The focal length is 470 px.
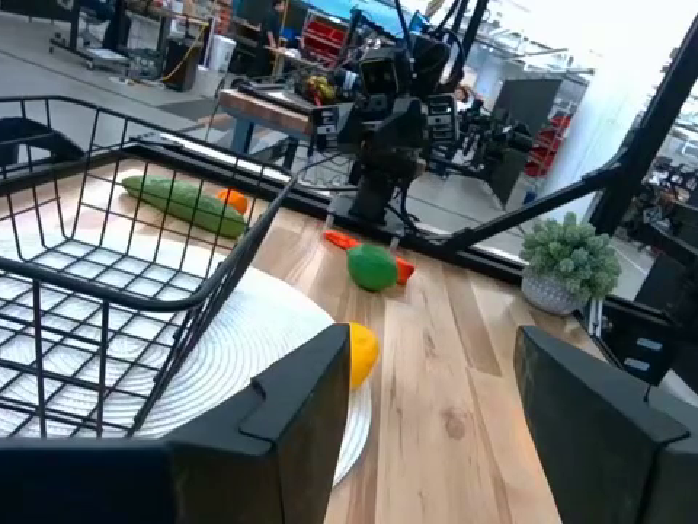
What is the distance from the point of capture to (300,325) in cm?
44.7

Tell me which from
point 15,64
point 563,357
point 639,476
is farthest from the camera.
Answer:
point 15,64

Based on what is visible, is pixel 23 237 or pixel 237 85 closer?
pixel 23 237

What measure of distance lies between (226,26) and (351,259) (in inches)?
185.56

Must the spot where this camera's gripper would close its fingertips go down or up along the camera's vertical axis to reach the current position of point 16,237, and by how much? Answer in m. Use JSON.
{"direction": "up", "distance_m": 0.040}

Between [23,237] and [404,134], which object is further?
[404,134]

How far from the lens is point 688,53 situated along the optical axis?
627 mm

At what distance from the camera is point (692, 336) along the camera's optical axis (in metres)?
0.766

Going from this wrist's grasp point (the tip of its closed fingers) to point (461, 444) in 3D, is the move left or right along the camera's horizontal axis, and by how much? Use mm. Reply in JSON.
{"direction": "right", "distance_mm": 68}

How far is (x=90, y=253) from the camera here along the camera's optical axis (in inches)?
17.55

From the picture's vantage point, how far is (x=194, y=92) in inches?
193.25

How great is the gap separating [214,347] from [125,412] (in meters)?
0.091

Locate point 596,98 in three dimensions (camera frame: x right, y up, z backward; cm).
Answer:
(225.1, 148.9, -405.2)

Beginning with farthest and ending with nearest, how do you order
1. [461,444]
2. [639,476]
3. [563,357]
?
[461,444] → [563,357] → [639,476]

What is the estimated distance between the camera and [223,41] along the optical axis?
4.617 m

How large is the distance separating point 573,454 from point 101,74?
5.607 metres

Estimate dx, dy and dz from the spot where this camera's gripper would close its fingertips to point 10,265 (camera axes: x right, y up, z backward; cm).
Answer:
(-14.3, 1.9, -7.4)

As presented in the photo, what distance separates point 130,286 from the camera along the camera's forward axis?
0.420 metres

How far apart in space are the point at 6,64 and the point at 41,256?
15.522 ft

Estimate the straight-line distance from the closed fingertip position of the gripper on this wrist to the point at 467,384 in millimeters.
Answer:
360

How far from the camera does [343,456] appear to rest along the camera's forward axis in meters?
0.317

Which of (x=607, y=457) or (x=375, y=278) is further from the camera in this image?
(x=375, y=278)

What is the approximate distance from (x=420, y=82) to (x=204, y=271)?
354 millimetres

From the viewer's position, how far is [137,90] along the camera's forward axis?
4715mm

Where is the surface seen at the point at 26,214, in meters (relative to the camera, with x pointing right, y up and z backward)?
(-0.303, 0.045, -0.477)

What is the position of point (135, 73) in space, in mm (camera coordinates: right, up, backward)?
(-2122, 1894, -4970)

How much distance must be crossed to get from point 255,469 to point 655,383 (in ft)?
3.170
